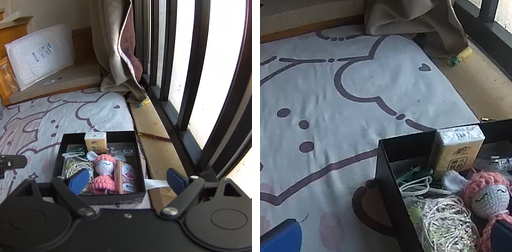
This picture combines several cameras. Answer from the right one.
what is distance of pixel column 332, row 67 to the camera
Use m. 0.543
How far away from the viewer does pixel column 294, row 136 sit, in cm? 42.3
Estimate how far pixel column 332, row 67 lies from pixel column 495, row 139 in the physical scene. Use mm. 308
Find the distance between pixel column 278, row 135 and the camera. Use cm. 42.3
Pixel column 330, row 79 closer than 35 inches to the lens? yes
